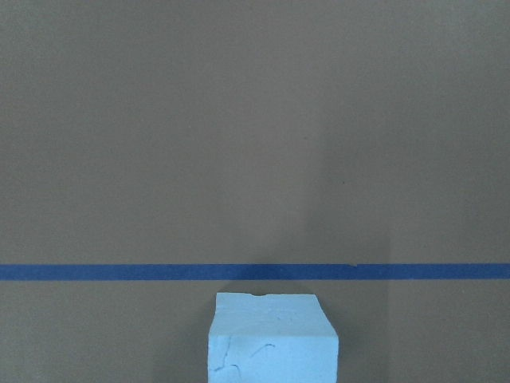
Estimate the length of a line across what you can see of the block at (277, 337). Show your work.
True size ≈ 5.9 cm
Opposite edges: (209, 337), (337, 337)
Size in the image = 337 - 209 = 128 px
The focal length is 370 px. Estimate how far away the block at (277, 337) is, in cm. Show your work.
Depth = focal length × true size / size in the image = 370 × 5.9 / 128 = 17.1 cm
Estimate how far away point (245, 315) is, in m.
0.192
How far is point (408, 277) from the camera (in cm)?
22.9
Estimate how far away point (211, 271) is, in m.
0.227
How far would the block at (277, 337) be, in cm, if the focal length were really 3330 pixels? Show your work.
Depth = focal length × true size / size in the image = 3330 × 5.9 / 128 = 153.5 cm
